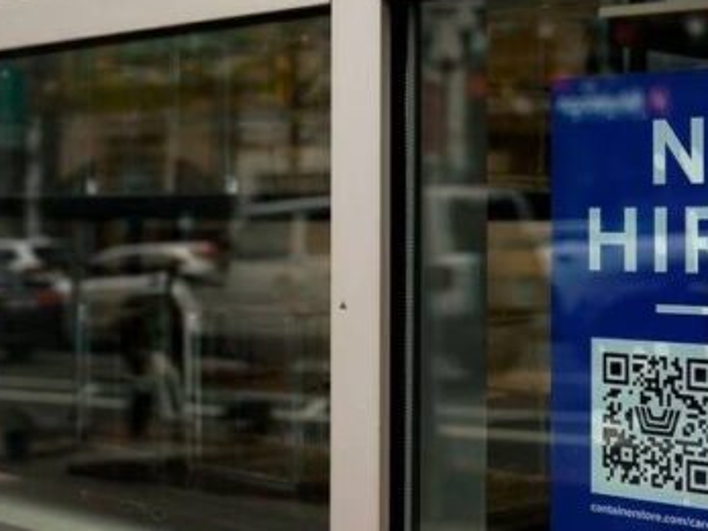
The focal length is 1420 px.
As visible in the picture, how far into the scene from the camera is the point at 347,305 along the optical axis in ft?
8.50

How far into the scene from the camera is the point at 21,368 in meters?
7.82

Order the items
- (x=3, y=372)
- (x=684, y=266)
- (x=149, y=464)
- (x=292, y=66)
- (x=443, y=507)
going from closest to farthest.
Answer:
(x=684, y=266)
(x=443, y=507)
(x=292, y=66)
(x=149, y=464)
(x=3, y=372)

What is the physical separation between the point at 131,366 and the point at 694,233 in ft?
20.3

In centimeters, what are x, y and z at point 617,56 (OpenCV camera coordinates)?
(46, -37, 249)

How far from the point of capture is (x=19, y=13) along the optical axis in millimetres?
3318

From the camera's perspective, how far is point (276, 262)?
27.1ft

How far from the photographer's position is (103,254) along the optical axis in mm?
8789

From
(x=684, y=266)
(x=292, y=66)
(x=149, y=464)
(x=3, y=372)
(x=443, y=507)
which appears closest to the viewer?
(x=684, y=266)

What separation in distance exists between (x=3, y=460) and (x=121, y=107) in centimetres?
187

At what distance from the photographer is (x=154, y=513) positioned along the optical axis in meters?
3.72

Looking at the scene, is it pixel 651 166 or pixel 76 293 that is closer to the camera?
pixel 651 166

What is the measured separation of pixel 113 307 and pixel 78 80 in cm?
265

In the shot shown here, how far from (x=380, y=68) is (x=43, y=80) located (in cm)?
402

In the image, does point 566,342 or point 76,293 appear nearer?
point 566,342

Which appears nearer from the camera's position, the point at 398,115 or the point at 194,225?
the point at 398,115

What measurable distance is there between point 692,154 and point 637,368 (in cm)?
36

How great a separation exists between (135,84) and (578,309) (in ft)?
12.8

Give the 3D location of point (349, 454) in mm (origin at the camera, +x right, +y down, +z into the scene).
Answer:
(-7, 342, 2589)

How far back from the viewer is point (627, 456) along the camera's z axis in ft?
7.69

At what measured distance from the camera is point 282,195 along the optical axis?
7.46 metres

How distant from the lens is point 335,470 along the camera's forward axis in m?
2.62

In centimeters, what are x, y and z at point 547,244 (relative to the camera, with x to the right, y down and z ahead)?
(35, -4, 254)
